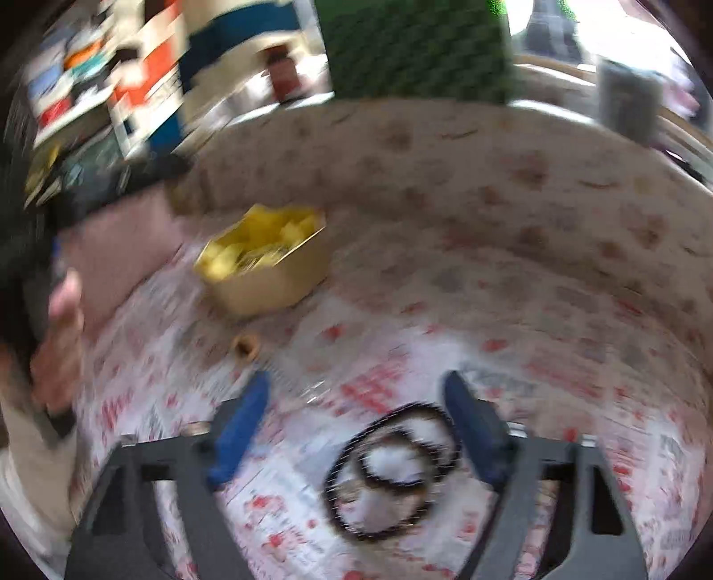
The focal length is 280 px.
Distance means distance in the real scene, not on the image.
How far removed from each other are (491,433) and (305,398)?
119 millimetres

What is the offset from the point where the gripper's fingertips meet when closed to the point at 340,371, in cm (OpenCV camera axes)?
(-1.1, 0.8, 4.3)

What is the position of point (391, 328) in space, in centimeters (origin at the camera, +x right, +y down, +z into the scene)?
(2.4, 1.9, 19.0)

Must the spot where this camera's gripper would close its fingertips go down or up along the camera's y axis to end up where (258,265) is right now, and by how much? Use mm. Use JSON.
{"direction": "up", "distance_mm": 62}

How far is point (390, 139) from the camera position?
0.241 metres

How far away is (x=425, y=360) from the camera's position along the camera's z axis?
168 mm

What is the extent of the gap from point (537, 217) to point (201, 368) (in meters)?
0.316

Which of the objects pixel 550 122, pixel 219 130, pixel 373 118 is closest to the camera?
pixel 550 122

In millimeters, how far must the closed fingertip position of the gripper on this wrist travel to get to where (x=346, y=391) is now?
38

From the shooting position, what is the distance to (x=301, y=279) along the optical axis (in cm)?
20.8

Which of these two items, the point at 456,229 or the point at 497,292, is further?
the point at 456,229

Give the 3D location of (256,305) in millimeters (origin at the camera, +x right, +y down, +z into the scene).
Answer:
(-77, 3, 202)

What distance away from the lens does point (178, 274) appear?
0.975 ft

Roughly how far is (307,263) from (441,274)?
109mm

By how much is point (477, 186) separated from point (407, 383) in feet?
0.622

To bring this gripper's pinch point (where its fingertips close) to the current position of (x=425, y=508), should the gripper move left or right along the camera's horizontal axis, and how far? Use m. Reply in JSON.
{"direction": "right", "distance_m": 0.033}

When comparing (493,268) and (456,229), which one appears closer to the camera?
(493,268)

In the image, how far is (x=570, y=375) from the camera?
5.28 inches

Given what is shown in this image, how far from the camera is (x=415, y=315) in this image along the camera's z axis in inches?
7.68

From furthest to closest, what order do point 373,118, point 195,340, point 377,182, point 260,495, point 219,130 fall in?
point 219,130
point 377,182
point 373,118
point 195,340
point 260,495

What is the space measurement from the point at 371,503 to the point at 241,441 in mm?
82

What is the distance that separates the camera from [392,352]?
0.578 ft

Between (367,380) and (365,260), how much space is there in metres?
0.119

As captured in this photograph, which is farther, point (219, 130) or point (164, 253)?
point (219, 130)

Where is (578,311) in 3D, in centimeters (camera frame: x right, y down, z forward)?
(17.7, 0.8, 16.5)

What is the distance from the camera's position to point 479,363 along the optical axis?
6.25 inches

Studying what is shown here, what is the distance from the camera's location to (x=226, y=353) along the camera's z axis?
0.190 metres
